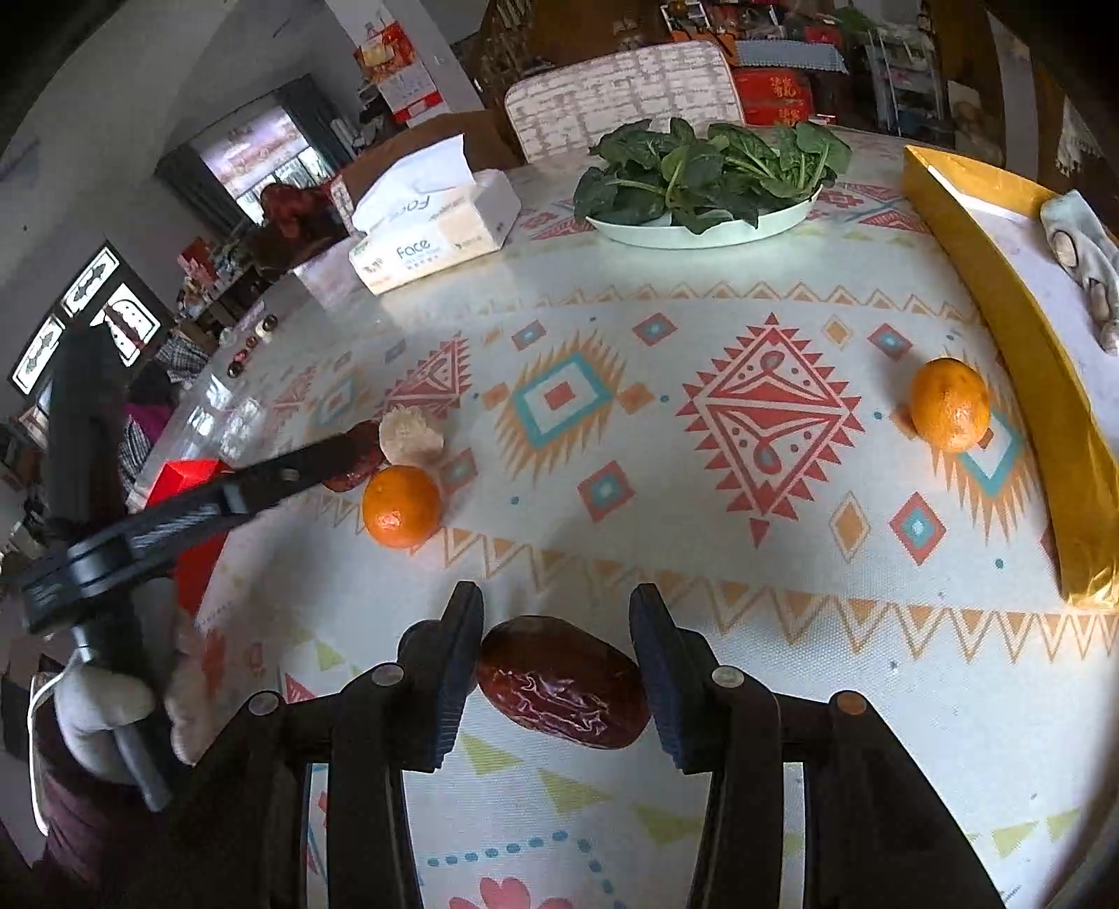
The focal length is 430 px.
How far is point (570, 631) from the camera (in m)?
0.11
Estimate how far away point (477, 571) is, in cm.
15.7
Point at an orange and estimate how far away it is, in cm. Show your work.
Pixel: (402, 506)
Edge pixels: (402, 465), (402, 547)
Size in pixels = 547 - 465 = 82 px
Actual size ~ 3.3 cm
Distance = focal length * actual size / size in pixels = 430 * 3.3 / 82 = 17.3 cm
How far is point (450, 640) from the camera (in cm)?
8.7
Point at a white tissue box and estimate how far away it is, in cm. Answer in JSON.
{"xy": [437, 231], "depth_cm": 28.9}
